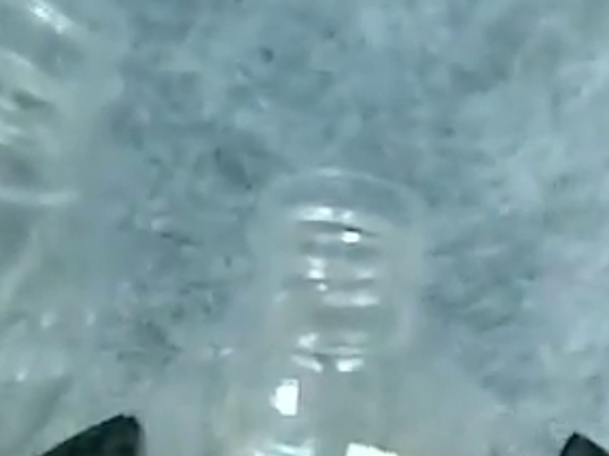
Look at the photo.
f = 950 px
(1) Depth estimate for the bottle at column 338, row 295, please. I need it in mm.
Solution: Estimated at 120 millimetres.
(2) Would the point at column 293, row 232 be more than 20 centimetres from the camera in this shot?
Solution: no
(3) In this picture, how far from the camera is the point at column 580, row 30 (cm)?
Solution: Approximately 11.0 centimetres.
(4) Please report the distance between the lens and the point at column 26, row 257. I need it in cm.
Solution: About 12.3 centimetres.
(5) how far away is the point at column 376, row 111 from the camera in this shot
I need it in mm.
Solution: Looks like 114 millimetres.
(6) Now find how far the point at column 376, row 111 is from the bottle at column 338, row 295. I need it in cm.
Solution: Around 2.3 centimetres.
